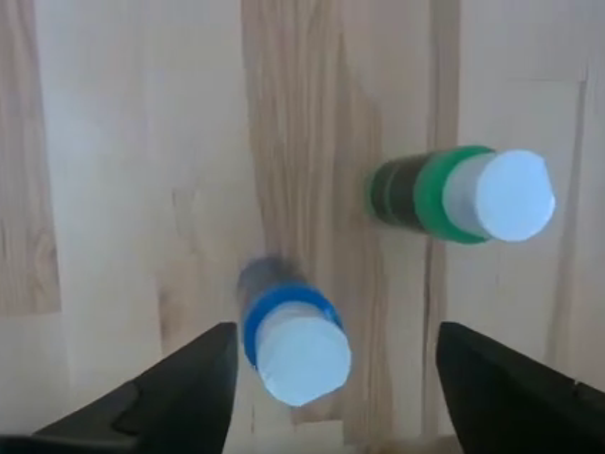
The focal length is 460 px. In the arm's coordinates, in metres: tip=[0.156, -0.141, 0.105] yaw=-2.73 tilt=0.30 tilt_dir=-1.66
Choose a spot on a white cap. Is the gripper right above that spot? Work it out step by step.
White cap: at (290, 331)
Spot straight below the gripper: (327, 321)
Offset right in the picture ≈ -0.011 m
Offset up in the picture ≈ -0.003 m
Picture right, in the arm's axes = (cos(yaw), sin(yaw)) = (cos(-2.73), sin(-2.73)) = (-0.916, -0.400)
Picture up, in the arm's axes = (-sin(yaw), cos(yaw)) = (0.400, -0.916)
Move = offset right × picture right + offset up × picture up = -0.011 × (-0.916, -0.400) + (-0.003) × (0.400, -0.916) = (0.009, 0.007) m
Goal = tip + move = (0.156, -0.141) + (0.009, 0.007) = (0.165, -0.134) m
Distance to move = √(0.009² + 0.007²) = 0.011 m
Lined up (within 0.02 m)? 0.011 < 0.02, so yes
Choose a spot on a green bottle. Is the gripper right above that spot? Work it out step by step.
Green bottle: at (460, 196)
Spot straight below the gripper: (327, 321)
Offset right in the picture ≈ 0.043 m
Offset up in the picture ≈ 0.037 m
Picture right, in the arm's axes = (cos(yaw), sin(yaw)) = (cos(-2.73), sin(-2.73)) = (-0.916, -0.400)
Picture up, in the arm's axes = (-sin(yaw), cos(yaw)) = (0.400, -0.916)
Move = offset right × picture right + offset up × picture up = 0.043 × (-0.916, -0.400) + 0.037 × (0.400, -0.916) = (-0.025, -0.051) m
Goal = tip + move = (0.156, -0.141) + (-0.025, -0.051) = (0.131, -0.192) m
Distance to move = √((-0.025)² + (-0.051)²) = 0.057 m
Lined up (within 0.02 m)? 0.057 ≥ 0.02, so no
